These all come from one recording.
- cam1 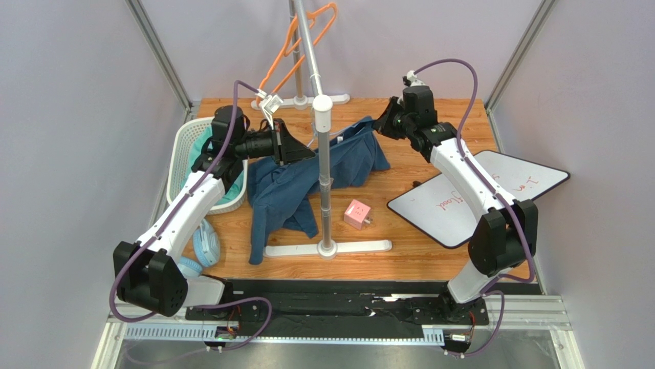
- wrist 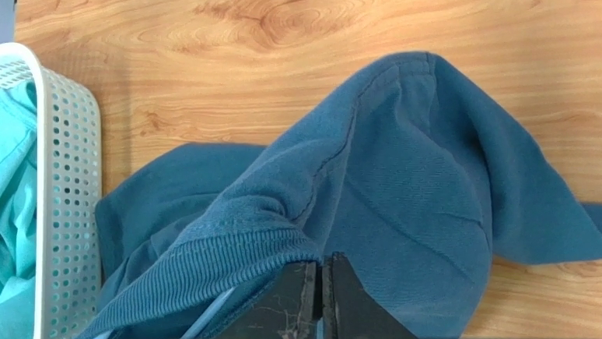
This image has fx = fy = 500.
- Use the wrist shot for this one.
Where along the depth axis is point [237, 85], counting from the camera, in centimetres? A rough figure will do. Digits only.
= 48
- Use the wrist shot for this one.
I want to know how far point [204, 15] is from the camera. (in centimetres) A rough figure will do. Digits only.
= 51
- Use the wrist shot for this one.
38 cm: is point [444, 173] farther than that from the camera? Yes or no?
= No.
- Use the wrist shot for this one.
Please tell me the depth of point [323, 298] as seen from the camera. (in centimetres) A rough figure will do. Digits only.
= 11
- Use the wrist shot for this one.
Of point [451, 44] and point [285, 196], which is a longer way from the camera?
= point [451, 44]
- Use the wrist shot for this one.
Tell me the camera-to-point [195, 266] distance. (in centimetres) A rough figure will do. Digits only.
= 13
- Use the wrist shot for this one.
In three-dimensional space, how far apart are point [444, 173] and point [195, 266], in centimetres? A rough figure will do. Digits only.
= 12
